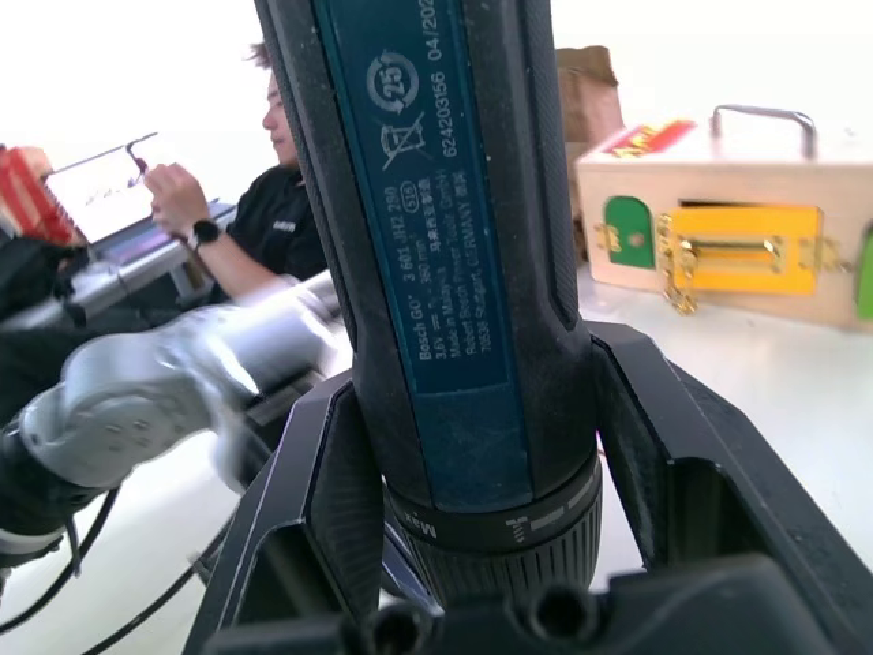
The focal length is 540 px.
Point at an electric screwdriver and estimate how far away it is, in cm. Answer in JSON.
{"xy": [423, 105], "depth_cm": 6.0}
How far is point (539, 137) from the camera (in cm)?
6.3
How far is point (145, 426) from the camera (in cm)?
24.1
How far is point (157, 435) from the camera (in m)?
0.24
